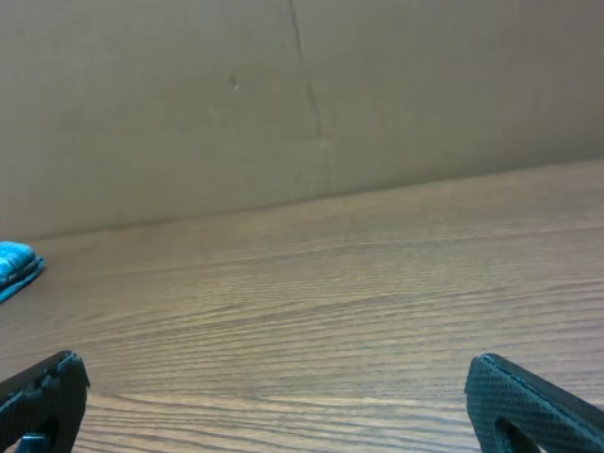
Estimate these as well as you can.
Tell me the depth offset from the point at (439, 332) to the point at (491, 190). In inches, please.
7.7 inches
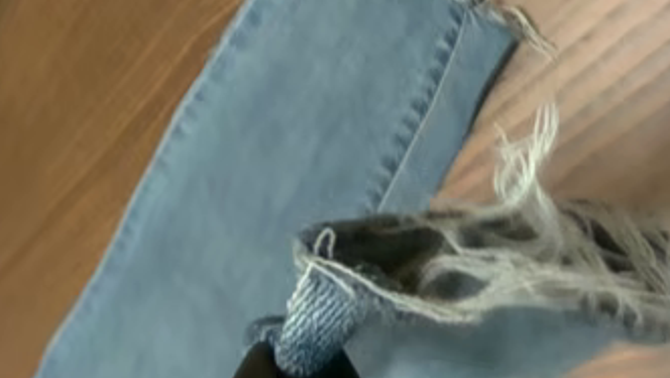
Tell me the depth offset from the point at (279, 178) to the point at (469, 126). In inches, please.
-2.4 inches
